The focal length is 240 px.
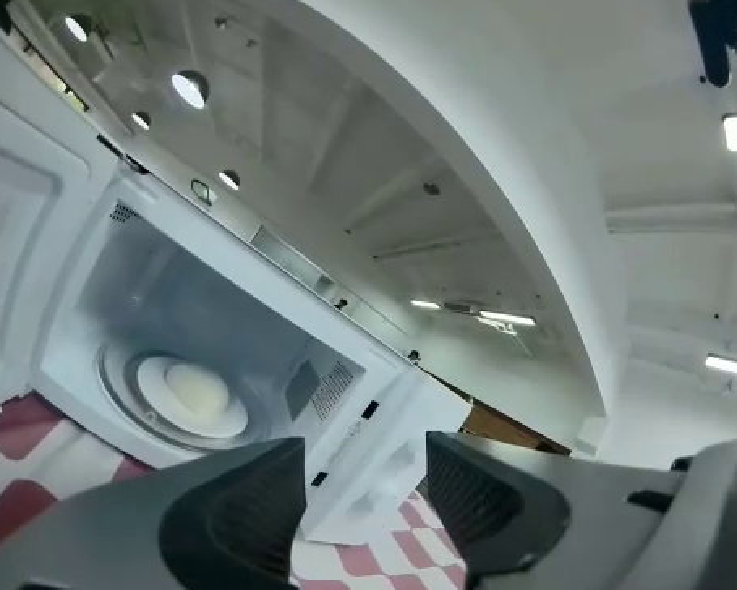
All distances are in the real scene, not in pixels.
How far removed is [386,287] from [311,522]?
5.675m

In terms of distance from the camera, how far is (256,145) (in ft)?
13.738

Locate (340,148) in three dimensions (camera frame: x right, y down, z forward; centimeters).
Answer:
(-38.9, -216.3, 332.3)

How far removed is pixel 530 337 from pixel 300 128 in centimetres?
546.3

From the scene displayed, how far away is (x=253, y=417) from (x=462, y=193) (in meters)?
3.157

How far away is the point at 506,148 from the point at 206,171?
16.967ft

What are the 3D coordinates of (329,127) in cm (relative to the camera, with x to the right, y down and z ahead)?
(-52.3, -235.5, 306.5)

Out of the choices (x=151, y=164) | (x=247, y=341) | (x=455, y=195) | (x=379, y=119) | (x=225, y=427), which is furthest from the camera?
(x=151, y=164)

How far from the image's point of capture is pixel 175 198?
0.514ft

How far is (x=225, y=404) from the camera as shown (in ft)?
0.886

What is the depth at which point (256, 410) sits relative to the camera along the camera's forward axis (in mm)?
346

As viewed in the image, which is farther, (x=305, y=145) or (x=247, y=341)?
(x=305, y=145)

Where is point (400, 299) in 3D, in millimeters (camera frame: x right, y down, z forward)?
(799, 97, 5990)

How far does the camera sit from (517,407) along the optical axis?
3.876 meters

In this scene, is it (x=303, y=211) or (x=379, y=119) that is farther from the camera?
(x=303, y=211)

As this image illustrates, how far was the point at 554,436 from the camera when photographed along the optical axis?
3.100 metres

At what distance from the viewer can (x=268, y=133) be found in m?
3.737

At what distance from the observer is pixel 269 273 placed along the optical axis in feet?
0.634

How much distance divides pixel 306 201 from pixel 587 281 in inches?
193.20

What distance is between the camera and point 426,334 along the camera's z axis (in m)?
6.004

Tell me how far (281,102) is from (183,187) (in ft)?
8.574

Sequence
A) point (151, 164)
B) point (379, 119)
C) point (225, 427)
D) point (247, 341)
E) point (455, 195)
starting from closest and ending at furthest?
point (225, 427) → point (247, 341) → point (379, 119) → point (455, 195) → point (151, 164)
